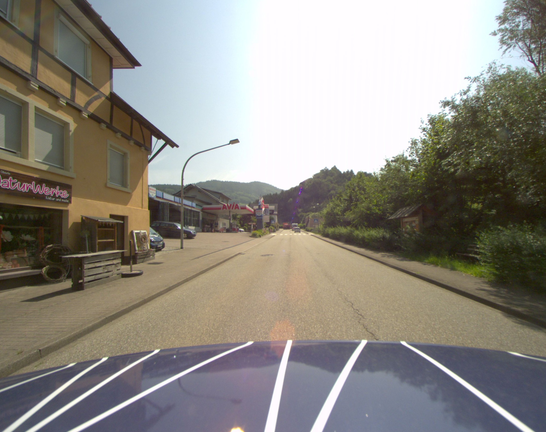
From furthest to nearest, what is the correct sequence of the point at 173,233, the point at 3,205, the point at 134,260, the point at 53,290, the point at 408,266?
the point at 173,233
the point at 134,260
the point at 408,266
the point at 53,290
the point at 3,205

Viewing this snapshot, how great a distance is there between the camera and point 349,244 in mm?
18880

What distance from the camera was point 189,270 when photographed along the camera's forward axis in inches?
348

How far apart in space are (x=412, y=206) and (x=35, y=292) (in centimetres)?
1530

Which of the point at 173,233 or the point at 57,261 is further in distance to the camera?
the point at 173,233

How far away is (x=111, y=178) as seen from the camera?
9.40 meters

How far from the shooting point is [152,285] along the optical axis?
21.7 feet

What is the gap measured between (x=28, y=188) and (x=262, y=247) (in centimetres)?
1430

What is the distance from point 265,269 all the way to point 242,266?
1576 mm

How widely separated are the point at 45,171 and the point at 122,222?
3333mm

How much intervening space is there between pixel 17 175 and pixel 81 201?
5.94 feet

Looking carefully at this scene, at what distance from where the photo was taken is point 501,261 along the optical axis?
5063mm

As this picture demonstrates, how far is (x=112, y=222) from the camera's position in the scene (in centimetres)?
939

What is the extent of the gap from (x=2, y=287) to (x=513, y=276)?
1219 cm

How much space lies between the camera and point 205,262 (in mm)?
10821

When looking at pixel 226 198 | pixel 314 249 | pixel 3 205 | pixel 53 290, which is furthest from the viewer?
pixel 226 198

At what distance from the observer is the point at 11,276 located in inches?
237

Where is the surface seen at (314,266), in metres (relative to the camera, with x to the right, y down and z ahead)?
(1.81, 2.16, 9.23)

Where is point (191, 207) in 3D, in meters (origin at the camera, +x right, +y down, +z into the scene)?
(-12.69, -1.19, 36.15)

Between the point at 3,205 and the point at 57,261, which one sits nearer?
the point at 3,205

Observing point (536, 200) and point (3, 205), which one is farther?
point (536, 200)

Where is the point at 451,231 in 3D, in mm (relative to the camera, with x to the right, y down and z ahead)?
(9572, 807, 11046)

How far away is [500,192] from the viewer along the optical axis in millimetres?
9508
